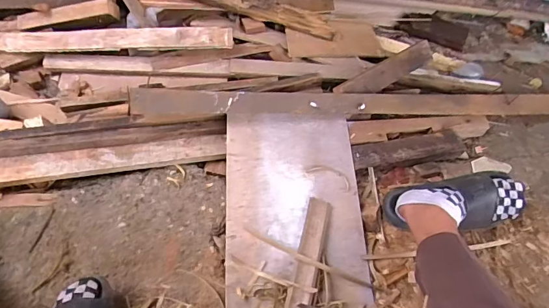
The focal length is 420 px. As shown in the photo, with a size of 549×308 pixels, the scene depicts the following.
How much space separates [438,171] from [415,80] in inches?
10.16

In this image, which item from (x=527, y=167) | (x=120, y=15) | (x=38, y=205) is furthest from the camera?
(x=120, y=15)

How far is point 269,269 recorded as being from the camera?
819 millimetres

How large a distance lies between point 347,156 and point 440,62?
16.52 inches

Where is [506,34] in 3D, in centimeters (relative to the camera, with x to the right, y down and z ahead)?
(68.2, -35.1, 123.9)

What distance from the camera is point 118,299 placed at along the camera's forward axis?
739 mm

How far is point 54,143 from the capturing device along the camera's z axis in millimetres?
917

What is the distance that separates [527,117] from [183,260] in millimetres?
911

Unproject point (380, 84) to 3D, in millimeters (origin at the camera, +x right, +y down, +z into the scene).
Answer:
(257, -167, 1017)

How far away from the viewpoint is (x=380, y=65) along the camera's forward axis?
103.0cm

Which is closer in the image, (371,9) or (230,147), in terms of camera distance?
(230,147)

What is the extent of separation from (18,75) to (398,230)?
1015mm

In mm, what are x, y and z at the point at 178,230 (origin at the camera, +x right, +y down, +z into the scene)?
(-199, 158, 873)

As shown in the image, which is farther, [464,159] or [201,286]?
[464,159]

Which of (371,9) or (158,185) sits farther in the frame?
(371,9)

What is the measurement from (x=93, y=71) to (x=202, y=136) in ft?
1.234

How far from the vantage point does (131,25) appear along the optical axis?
1116mm

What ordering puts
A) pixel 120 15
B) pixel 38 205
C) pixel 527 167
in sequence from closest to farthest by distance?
pixel 38 205, pixel 527 167, pixel 120 15

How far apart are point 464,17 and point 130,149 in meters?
1.083

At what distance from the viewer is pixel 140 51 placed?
43.59 inches

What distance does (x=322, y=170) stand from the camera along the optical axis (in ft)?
2.967

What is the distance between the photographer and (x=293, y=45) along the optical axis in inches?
45.58

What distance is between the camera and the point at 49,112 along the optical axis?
1027mm
